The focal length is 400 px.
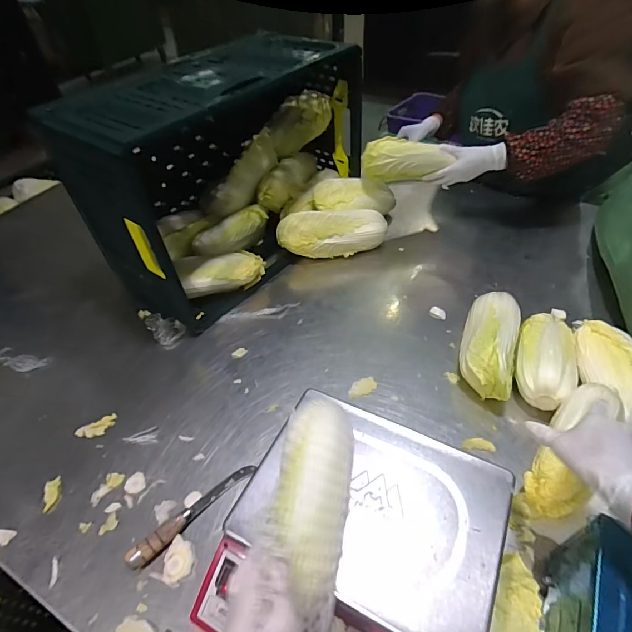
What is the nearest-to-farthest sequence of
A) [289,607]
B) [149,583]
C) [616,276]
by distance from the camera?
[289,607], [149,583], [616,276]

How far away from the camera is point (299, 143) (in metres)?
1.011

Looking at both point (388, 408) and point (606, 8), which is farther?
point (606, 8)

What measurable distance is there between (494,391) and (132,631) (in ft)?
1.962

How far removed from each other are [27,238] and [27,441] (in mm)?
743

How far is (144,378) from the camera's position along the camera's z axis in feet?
2.573

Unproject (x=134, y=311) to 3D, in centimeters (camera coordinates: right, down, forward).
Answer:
(-40.2, -0.9, 89.2)

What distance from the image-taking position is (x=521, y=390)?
67.7 cm

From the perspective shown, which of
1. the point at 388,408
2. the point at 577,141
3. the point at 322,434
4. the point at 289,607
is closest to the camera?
the point at 289,607

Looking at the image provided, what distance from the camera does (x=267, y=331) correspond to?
82.3 cm

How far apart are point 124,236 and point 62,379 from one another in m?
0.304

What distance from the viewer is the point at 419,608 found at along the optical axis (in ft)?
1.365

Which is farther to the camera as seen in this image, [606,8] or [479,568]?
[606,8]

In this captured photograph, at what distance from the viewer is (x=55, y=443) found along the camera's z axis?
68.6 cm

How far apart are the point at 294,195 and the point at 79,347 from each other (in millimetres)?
602

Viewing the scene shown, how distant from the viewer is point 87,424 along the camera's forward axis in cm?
69.9

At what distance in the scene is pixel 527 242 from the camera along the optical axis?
3.240ft

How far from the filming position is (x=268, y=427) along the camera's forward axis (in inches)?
26.64

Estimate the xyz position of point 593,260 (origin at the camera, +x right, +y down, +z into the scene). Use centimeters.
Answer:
(62.2, -12.5, 89.8)

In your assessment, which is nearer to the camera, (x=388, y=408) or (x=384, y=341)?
(x=388, y=408)

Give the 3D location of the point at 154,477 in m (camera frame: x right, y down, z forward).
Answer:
(-0.252, 0.252, 0.625)

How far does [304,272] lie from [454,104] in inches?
28.38

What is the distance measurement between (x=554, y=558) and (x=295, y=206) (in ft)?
2.754
